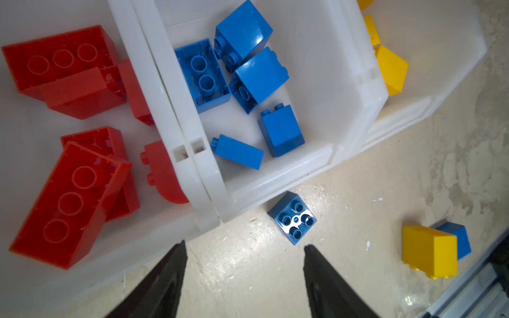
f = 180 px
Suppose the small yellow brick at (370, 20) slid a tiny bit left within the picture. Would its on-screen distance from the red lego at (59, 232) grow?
No
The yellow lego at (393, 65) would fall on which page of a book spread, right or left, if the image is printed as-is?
Right
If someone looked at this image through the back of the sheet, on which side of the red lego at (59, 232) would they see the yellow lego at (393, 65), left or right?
Left
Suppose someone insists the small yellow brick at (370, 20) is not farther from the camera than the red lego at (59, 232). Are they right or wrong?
Wrong
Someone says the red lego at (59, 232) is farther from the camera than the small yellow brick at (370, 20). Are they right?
No
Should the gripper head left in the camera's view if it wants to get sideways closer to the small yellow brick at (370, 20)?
No
